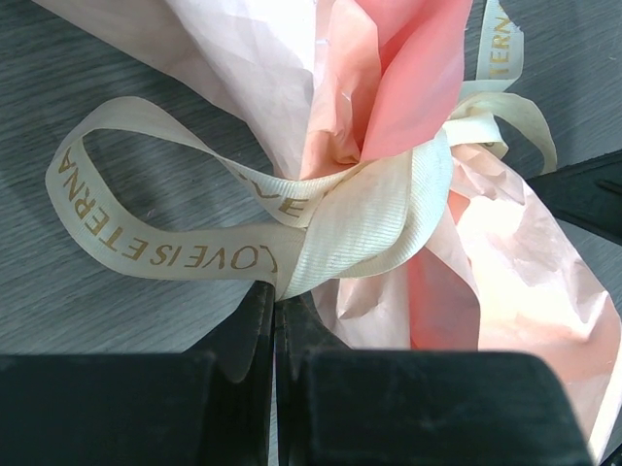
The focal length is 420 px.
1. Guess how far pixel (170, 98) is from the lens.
Maybe 17.3 centimetres.
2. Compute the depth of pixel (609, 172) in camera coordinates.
Maybe 21.8 centimetres.
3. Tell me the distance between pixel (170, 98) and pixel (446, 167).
That's roughly 11.5 centimetres.
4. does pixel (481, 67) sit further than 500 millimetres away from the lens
No
